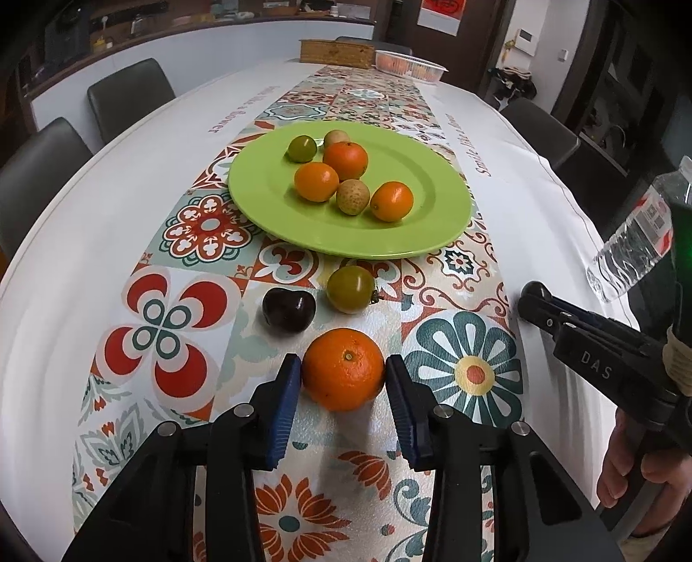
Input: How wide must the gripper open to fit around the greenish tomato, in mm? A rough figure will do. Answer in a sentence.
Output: I'd put it at 28 mm.
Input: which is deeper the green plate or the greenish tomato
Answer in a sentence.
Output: It's the green plate.
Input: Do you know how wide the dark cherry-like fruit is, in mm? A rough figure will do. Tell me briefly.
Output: Close to 28 mm.
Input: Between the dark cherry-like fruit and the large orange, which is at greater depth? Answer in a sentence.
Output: The dark cherry-like fruit is further.
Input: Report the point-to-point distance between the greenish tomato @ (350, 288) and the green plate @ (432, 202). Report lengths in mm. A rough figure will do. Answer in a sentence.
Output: That's roughly 130 mm.
